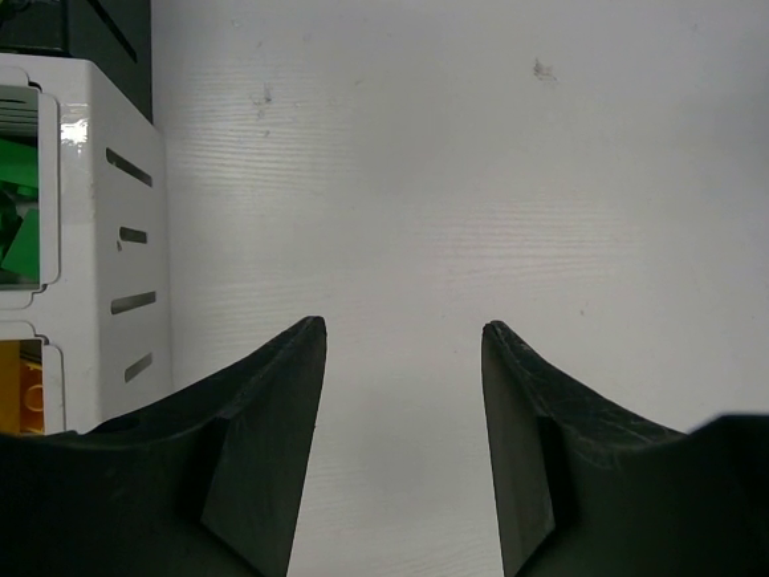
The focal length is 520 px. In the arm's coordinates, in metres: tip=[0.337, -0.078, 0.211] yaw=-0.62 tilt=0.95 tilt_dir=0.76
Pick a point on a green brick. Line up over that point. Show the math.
Green brick: at (21, 259)
Spot straight below the gripper: (331, 308)
Error right in the image: about -0.151 m
Error up in the image: about 0.025 m
Image right, in the arm's axes = (cos(yaw), sin(yaw)) = (cos(-0.62), sin(-0.62)) = (0.814, -0.581)
Image up, in the arm's axes = (-sin(yaw), cos(yaw)) = (0.581, 0.814)
Move = error right * image right + error up * image up = -0.151 * (0.814, -0.581) + 0.025 * (0.581, 0.814) = (-0.108, 0.108) m
New position = tip + move = (0.337, -0.078) + (-0.108, 0.108) = (0.229, 0.030) m
Length of the move = sqrt((-0.108)^2 + 0.108^2) = 0.153 m
Lined up before the move (within 0.02 m)? 0.153 >= 0.02, so no
